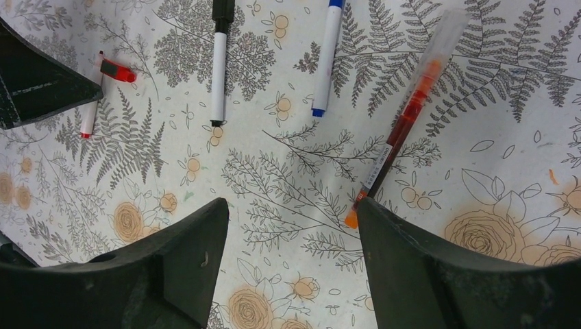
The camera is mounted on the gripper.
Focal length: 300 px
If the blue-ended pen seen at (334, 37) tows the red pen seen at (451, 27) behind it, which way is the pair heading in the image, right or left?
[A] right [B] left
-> [B] left
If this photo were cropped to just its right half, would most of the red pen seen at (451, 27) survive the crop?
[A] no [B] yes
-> [B] yes
